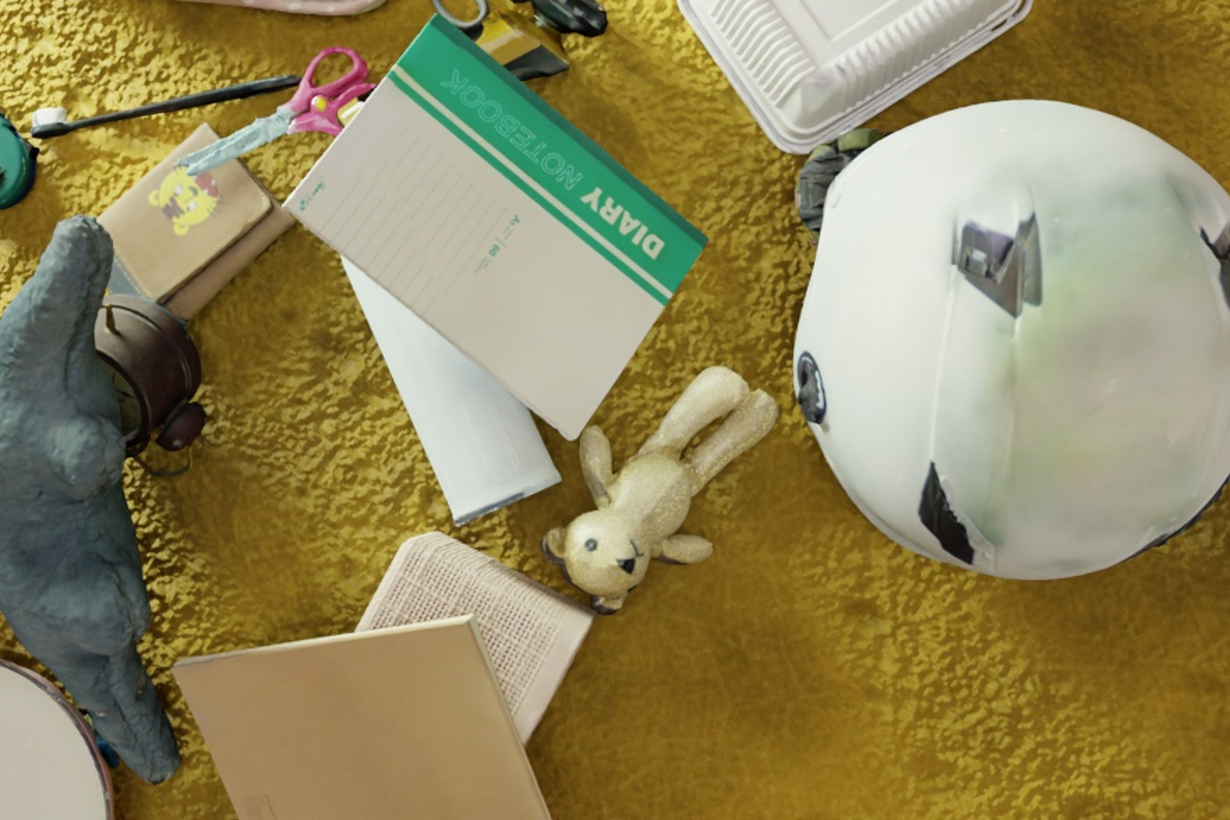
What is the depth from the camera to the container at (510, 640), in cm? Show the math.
Edges: (381, 579), (563, 679)
Real span parallel to the image plane ≈ 11.7 cm
Apparent span = sqrt((563 - 381)^2 + (679 - 579)^2) = 208 px
Focal length ≈ 1280 px
Distance from the camera = focal length * real span / apparent span = 1280 * 11.7 / 208 = 72.0 cm
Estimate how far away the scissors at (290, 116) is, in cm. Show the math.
Edges: (193, 176), (356, 52)
Real span parallel to the image plane ≈ 12.5 cm
Apparent span = sqrt((356 - 193)^2 + (176 - 52)^2) = 205 px
Distance from the camera = focal length * real span / apparent span = 1280 * 12.5 / 205 = 78.0 cm
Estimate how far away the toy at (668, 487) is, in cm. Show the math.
Edges: (718, 366), (599, 613)
Real span parallel to the image plane ≈ 15.4 cm
Apparent span = sqrt((718 - 599)^2 + (613 - 366)^2) = 274 px
Distance from the camera = focal length * real span / apparent span = 1280 * 15.4 / 274 = 71.9 cm
